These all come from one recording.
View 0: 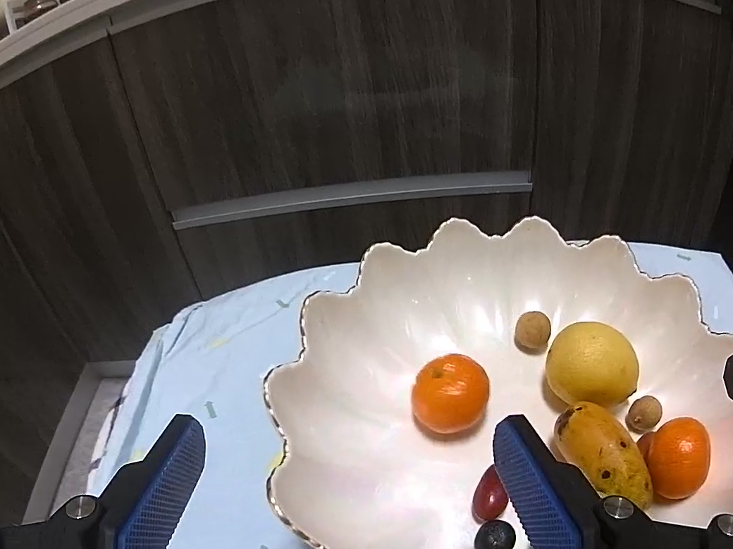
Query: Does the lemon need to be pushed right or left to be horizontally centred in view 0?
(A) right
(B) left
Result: B
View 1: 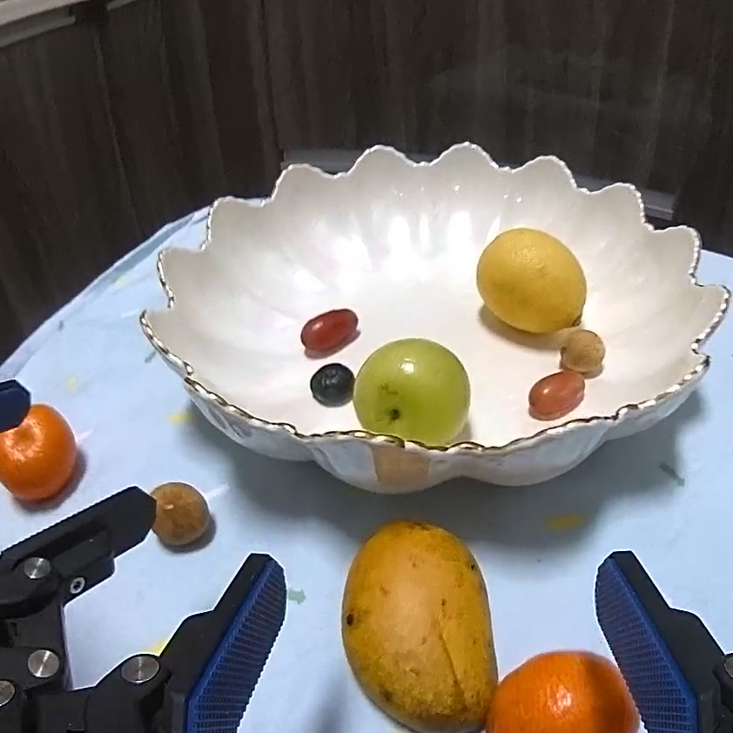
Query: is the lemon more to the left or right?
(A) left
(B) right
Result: B
